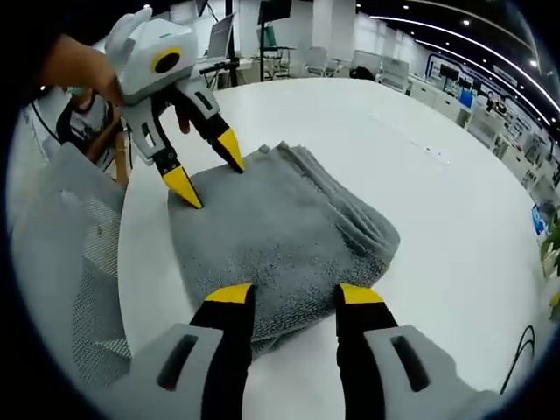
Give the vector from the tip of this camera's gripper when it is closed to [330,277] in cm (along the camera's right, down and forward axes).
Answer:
(1.9, -0.1, 0.1)

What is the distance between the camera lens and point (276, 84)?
0.648m

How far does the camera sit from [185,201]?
18.7cm

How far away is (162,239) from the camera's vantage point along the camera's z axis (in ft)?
0.598

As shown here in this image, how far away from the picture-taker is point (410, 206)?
0.703 feet

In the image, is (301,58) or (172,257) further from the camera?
(301,58)

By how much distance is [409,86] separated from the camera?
71.62 inches

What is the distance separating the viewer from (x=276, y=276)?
0.132m

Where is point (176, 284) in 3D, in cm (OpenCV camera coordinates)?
(-11.4, 8.1, 14.9)

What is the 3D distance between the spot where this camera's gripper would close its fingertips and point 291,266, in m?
0.016

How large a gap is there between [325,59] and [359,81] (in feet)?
8.724

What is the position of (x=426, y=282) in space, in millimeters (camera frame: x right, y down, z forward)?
(147, 83, 145)

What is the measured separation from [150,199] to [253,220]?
0.192 m

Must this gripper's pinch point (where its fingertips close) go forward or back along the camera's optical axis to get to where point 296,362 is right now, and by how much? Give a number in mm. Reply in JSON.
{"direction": "back", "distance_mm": 19}

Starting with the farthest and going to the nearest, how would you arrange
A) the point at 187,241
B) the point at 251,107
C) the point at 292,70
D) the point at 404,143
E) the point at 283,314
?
the point at 292,70
the point at 251,107
the point at 404,143
the point at 187,241
the point at 283,314

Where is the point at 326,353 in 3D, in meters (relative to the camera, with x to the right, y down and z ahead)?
(0.031, 0.121, 0.113)

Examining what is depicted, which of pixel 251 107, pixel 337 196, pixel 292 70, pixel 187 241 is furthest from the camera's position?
pixel 292 70

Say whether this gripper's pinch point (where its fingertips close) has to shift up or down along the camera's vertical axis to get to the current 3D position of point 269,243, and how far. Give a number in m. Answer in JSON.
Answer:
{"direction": "up", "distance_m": 0.023}

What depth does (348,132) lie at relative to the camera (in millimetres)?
344

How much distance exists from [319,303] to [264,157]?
183 millimetres

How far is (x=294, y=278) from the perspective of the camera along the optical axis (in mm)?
130

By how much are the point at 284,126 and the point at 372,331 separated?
1.212 feet

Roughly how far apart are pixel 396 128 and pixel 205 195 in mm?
455

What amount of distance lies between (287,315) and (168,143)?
0.608 feet

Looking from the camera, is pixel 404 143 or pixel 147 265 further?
pixel 404 143

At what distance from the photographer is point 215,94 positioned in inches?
23.70

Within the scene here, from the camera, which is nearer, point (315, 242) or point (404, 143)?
point (315, 242)
